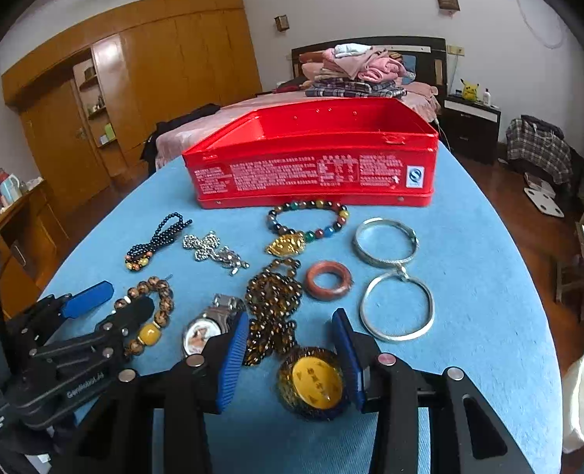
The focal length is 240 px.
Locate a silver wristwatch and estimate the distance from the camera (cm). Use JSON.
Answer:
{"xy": [208, 327], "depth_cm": 11.4}

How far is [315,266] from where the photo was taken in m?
0.15

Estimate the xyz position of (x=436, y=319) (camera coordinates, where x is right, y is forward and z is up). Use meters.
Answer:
(0.081, 0.110, -0.045)

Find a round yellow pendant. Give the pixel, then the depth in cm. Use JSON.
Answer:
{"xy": [317, 383], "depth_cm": 8.6}

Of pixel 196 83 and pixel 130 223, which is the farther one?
pixel 196 83

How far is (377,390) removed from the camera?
0.06 metres

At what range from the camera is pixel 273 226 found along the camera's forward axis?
0.646ft

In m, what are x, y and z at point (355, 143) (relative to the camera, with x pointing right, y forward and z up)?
(0.049, 0.171, 0.073)

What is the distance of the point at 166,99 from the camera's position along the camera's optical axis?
240.7 centimetres

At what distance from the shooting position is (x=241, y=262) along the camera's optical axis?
17.0 centimetres

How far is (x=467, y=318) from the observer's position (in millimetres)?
104

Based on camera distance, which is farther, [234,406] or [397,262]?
[397,262]

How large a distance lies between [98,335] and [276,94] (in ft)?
7.69

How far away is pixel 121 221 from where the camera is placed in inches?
11.52

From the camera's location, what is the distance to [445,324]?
0.11 m

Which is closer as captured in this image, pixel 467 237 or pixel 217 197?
pixel 467 237

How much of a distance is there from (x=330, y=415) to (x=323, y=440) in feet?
0.04

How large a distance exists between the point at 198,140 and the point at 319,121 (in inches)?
28.88

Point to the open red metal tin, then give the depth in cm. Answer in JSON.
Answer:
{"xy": [313, 171], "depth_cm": 19.6}

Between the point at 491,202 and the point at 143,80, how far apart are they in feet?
11.80
